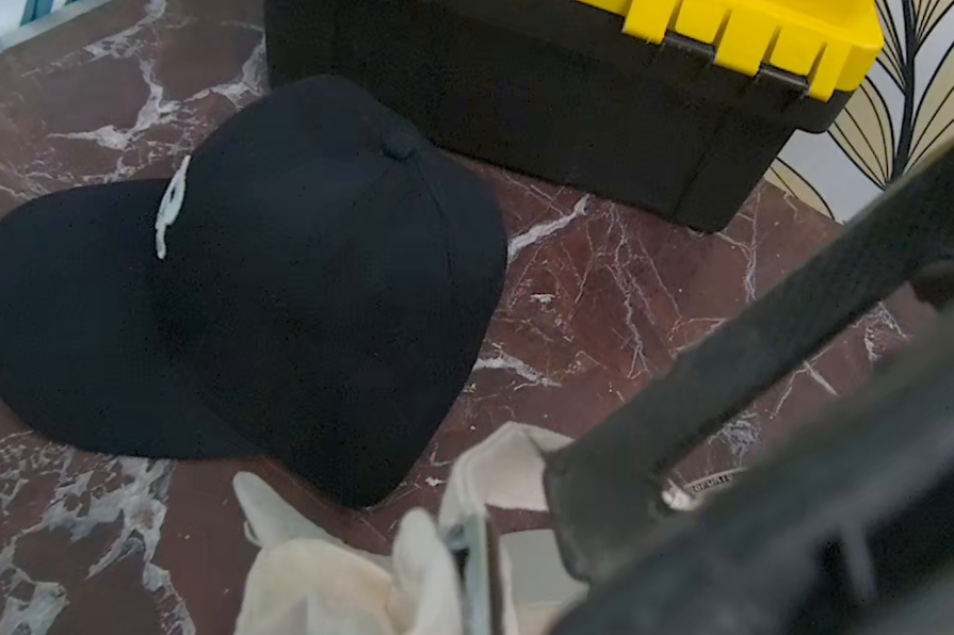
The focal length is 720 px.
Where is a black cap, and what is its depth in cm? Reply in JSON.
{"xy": [291, 341], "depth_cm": 29.0}
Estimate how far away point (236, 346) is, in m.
0.303
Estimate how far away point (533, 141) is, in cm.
47.1
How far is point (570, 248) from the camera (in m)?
0.470
